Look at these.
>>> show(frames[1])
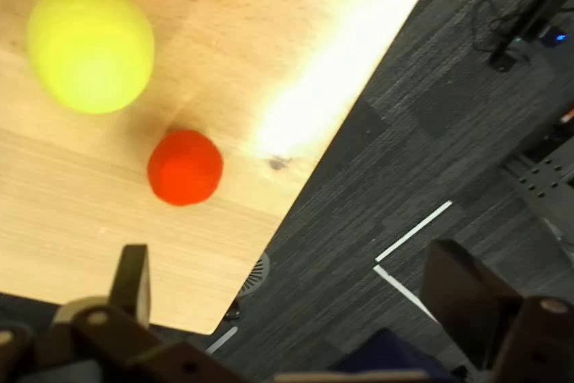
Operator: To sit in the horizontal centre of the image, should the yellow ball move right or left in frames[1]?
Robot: Right.
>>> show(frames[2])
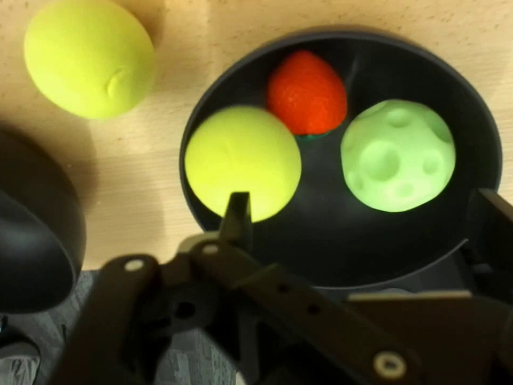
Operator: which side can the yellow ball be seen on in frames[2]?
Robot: Left.
